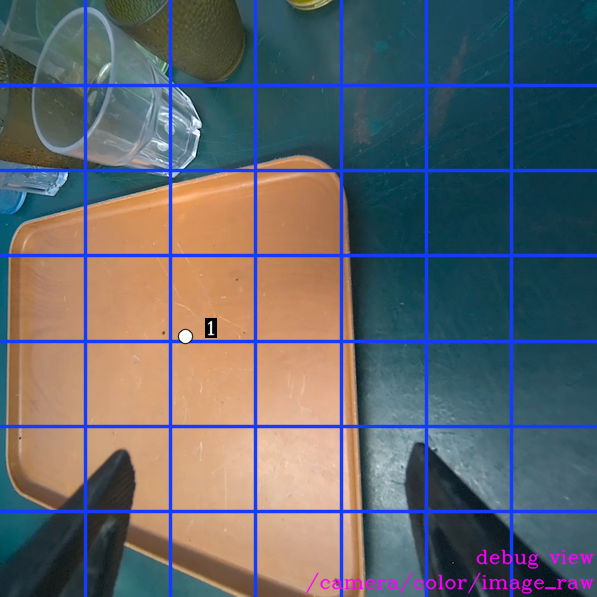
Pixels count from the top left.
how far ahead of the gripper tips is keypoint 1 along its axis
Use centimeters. 15.5 cm.
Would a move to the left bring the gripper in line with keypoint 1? Yep.
